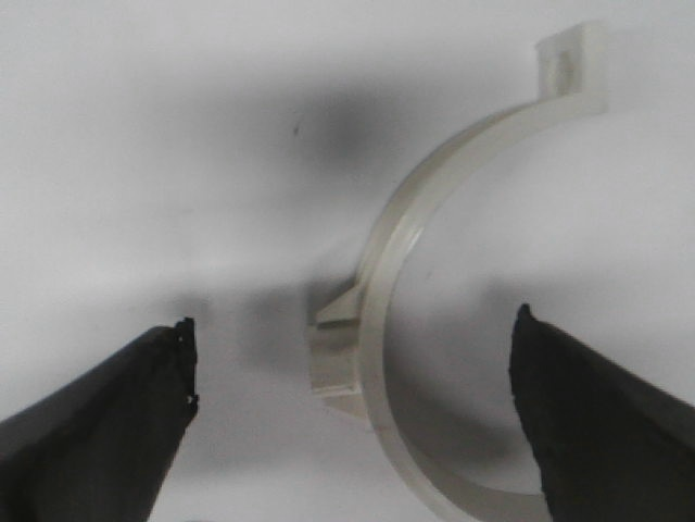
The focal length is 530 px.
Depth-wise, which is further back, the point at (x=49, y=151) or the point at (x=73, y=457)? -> the point at (x=49, y=151)
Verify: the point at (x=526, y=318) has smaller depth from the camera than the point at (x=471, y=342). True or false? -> true
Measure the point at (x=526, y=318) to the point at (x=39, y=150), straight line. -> ~5 inches
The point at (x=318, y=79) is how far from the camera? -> ~6 inches
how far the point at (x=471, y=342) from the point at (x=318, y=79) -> ~3 inches
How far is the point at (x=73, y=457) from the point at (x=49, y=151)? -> ~3 inches
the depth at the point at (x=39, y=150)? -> ~5 inches
